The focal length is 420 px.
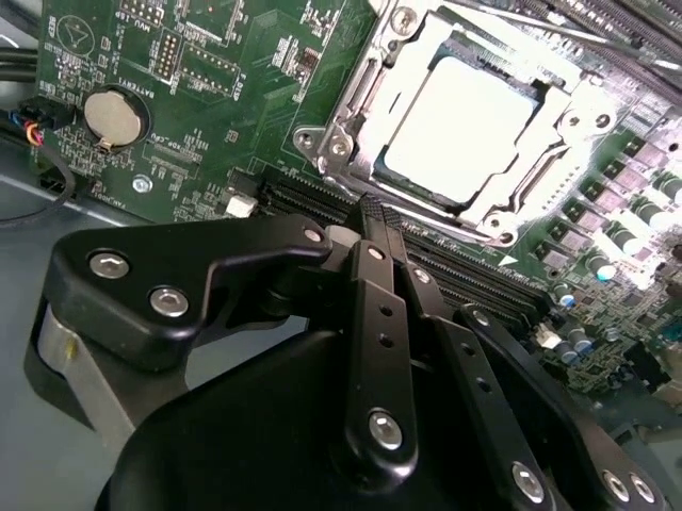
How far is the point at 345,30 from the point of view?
0.457ft

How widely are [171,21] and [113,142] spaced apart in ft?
0.159

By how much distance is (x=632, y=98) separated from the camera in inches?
5.85

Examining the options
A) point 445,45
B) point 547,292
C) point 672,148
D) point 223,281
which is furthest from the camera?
point 547,292

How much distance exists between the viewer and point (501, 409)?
78mm

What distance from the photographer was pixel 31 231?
15.0 cm

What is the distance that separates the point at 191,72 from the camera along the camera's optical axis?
0.148 m

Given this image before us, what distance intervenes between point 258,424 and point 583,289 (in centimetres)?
18.2

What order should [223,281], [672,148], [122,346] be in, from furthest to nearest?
[672,148], [223,281], [122,346]

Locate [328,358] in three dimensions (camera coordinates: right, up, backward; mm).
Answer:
(-2, -20, -82)

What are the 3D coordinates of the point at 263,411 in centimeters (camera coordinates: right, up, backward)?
(-1.2, -2.5, -6.5)

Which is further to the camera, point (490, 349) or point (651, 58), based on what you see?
point (651, 58)

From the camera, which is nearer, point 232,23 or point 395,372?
point 395,372

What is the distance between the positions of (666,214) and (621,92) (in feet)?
0.175

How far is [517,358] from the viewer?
105 mm

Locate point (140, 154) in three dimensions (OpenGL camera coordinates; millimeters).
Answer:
(-78, 39, -165)

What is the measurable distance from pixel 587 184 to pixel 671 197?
0.032 m

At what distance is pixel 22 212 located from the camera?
0.522 feet

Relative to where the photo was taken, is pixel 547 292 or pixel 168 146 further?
pixel 547 292

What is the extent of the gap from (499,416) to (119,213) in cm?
16.5

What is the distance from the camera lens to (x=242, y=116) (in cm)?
15.6

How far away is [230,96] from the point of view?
0.499ft

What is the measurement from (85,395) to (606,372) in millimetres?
245
